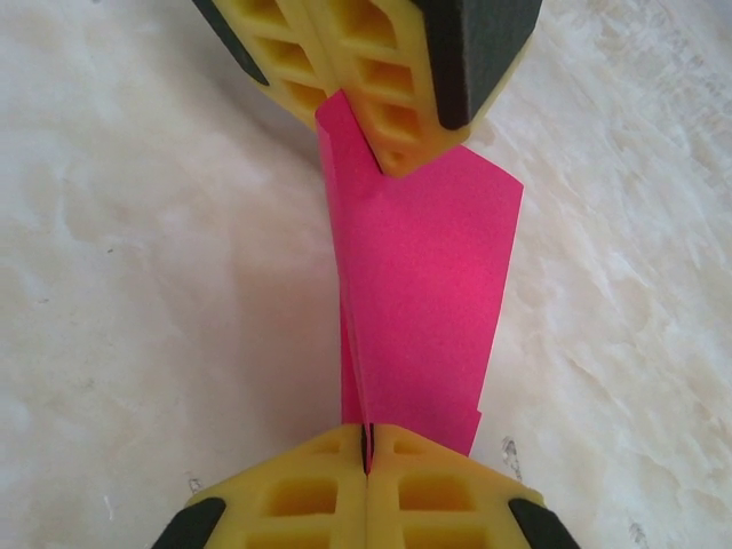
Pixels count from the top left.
Prompt: Which is closer to the camera if you compare pixel (694, 95) and the paper at pixel (423, 296)?
Response: paper at pixel (423, 296)

Prompt: Which is closer to the camera if you compare pixel (643, 386) and pixel (70, 98)?
Response: pixel (70, 98)

Prompt: Which is closer to the camera if you compare pixel (620, 237) and pixel (34, 182)?
Response: pixel (34, 182)

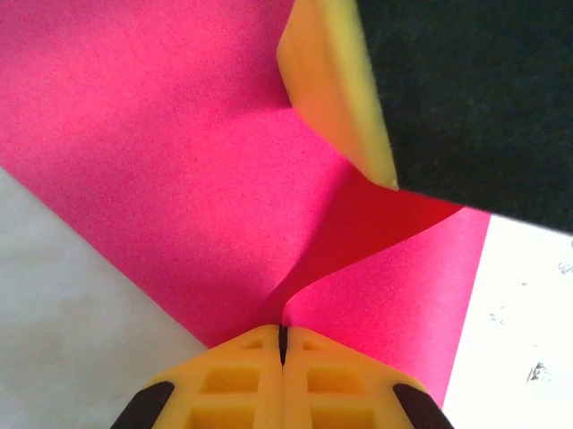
Prompt: Which is closer to the camera if you compare pixel (416, 280) and the sheet at pixel (161, 134)?
Response: sheet at pixel (161, 134)

Prompt: Which is closer to the camera if you compare pixel (447, 400) and pixel (141, 153)?
Response: pixel (141, 153)

